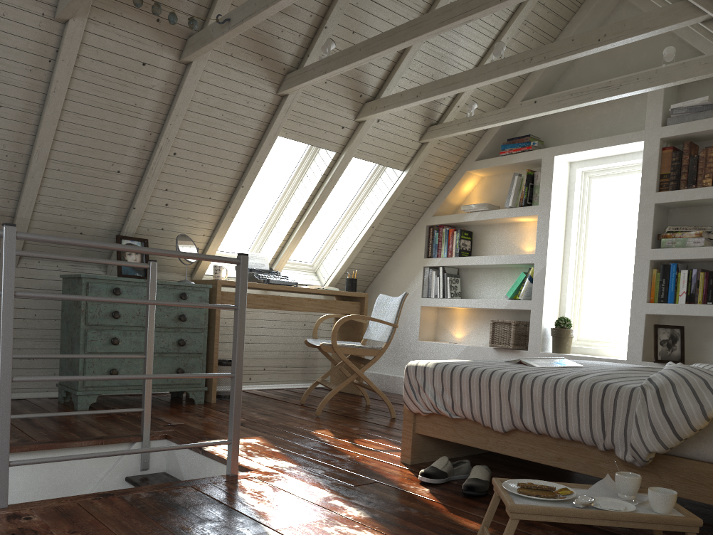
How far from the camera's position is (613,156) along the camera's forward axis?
4233mm

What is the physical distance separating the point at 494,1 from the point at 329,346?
6.60ft

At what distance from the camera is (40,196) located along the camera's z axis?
11.7ft

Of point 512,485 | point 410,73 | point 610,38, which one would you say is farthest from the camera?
point 410,73

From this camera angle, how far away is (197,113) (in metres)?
3.65

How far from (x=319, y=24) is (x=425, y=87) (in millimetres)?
672

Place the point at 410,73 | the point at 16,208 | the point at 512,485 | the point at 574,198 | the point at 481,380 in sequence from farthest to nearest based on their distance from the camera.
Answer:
the point at 574,198
the point at 410,73
the point at 16,208
the point at 481,380
the point at 512,485

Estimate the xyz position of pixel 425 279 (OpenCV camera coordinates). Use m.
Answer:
(0.56, 0.10, 5.11)

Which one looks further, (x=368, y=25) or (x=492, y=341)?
(x=492, y=341)

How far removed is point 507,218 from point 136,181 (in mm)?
2516

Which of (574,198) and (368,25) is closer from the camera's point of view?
(368,25)

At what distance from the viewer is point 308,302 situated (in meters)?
4.59

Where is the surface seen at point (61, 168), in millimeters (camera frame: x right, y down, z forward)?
(-1610, -535, 3514)

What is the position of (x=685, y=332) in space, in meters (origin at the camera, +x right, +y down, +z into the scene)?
(1.98, 0.39, 3.74)

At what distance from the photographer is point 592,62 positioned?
4.44m

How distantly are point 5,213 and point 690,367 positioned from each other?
11.4 feet

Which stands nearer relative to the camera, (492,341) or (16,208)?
(16,208)

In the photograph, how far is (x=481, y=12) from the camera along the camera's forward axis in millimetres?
2686

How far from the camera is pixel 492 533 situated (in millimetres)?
1771

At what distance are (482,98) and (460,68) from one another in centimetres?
37

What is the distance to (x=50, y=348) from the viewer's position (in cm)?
388

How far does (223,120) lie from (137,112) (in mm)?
487

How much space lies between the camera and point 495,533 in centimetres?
178
